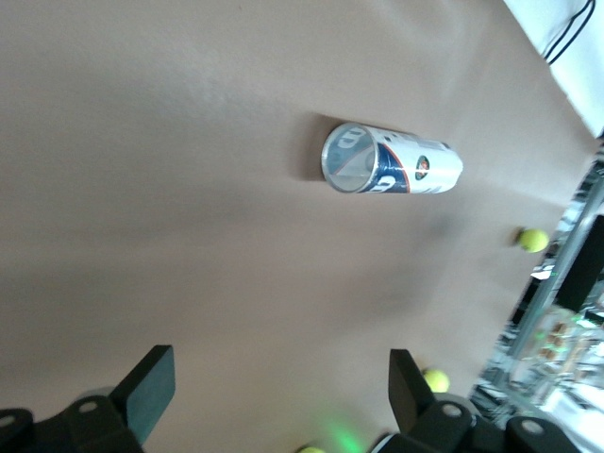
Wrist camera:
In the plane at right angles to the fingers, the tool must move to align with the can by 10cm to the right and 12cm up.
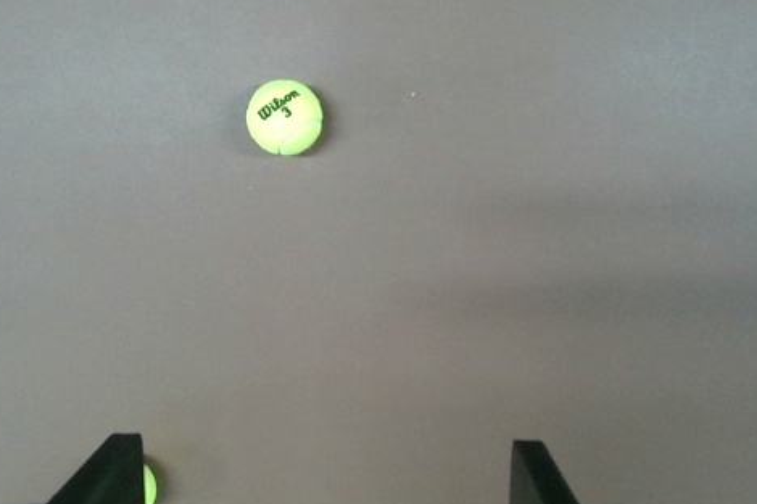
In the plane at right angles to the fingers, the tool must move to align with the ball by 6cm to the left and 13cm up.
